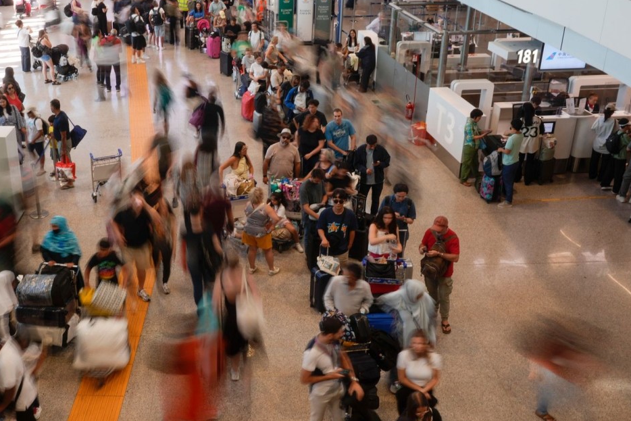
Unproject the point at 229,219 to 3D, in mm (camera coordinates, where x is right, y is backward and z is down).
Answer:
(-1022, -8332, 103)

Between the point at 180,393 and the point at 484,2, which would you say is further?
the point at 484,2

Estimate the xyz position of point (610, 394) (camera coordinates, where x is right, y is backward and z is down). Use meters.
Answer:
(2.74, -6.86, 1.71)

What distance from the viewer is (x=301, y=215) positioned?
922 cm

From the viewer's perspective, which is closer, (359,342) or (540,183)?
(359,342)

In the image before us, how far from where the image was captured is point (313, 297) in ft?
25.4

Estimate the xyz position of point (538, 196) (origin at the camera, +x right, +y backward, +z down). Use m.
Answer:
(3.39, -11.10, -0.22)

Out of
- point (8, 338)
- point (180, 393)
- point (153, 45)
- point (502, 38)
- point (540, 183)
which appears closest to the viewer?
point (8, 338)

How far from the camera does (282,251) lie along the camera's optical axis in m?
9.17

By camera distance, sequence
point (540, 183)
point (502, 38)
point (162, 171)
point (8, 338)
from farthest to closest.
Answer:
point (502, 38), point (540, 183), point (162, 171), point (8, 338)

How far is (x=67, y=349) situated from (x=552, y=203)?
24.0ft

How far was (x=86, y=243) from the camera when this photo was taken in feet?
29.5

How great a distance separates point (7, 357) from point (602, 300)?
21.1 feet

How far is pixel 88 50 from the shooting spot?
1746 centimetres

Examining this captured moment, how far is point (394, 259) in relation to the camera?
7278 mm

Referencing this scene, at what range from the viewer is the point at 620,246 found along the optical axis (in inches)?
379

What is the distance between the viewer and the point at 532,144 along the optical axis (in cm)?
1101

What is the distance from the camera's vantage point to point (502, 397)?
6698 mm

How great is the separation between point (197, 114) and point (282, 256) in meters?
3.12

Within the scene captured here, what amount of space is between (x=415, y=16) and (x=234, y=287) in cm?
1157

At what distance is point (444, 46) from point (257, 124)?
13.2 feet

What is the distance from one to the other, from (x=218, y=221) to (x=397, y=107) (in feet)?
25.6

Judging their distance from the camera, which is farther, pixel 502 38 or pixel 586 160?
pixel 502 38
